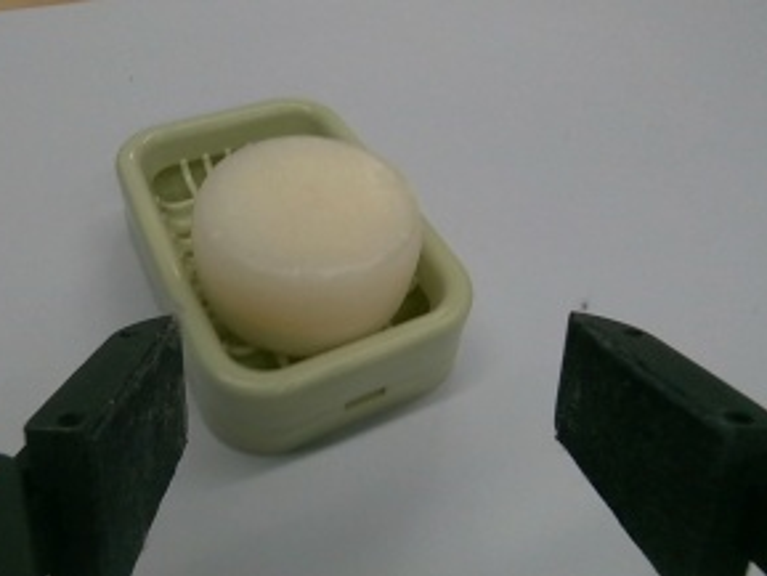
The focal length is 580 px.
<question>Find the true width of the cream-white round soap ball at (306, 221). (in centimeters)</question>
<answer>6 centimeters.</answer>
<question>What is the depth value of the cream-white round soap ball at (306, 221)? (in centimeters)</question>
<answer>16 centimeters.</answer>
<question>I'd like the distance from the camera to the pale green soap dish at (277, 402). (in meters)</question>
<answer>0.15 meters.</answer>
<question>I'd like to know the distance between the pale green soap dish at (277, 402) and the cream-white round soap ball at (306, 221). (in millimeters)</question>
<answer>49 millimeters.</answer>
